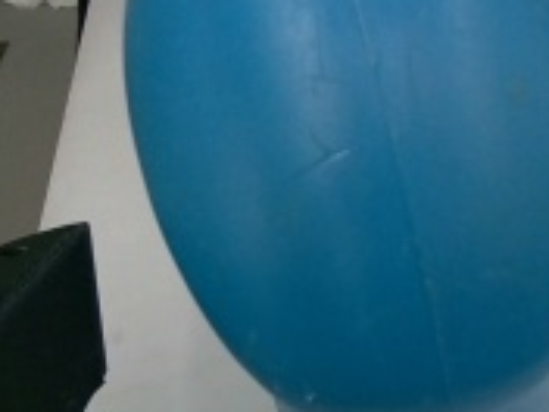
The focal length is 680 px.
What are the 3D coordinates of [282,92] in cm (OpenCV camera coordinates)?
(0.1, -1.2, 7.1)

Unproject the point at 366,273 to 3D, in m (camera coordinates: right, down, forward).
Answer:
(0.010, 0.007, 0.073)

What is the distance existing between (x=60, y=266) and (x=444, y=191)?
0.156 feet

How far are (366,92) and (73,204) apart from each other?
256 mm

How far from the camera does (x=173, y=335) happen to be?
0.246 m

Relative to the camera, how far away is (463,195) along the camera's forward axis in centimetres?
7.0

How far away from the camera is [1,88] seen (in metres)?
1.633

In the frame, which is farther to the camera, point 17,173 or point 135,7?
point 17,173

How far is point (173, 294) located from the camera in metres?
0.259

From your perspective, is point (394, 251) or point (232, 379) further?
point (232, 379)

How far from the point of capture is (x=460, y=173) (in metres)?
0.070

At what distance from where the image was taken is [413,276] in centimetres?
7.3

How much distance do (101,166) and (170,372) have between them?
0.392ft

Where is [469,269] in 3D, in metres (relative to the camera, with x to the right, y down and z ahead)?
(0.021, 0.007, 0.072)

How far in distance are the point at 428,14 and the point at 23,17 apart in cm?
195.6

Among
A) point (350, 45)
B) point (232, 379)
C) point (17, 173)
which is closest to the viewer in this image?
point (350, 45)

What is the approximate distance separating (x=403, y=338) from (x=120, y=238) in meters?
0.224

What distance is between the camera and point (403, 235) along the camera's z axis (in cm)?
7.2

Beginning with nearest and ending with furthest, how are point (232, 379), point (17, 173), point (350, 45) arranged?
point (350, 45) → point (232, 379) → point (17, 173)

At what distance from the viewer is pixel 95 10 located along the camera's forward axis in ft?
1.381

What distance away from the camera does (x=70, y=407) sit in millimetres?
87

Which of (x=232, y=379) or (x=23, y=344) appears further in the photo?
(x=232, y=379)
